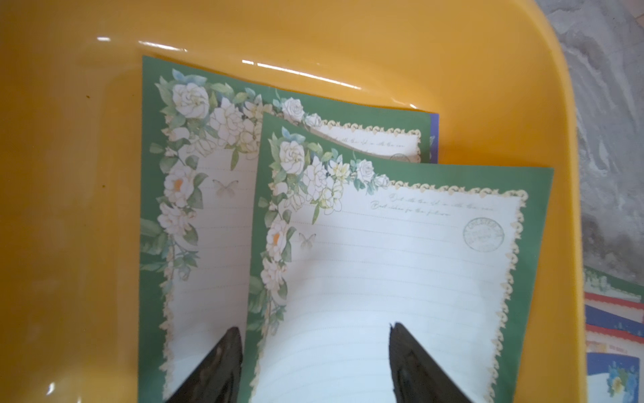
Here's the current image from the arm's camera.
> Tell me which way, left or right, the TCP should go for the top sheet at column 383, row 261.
right
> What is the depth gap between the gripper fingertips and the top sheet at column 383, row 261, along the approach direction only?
4.4 cm
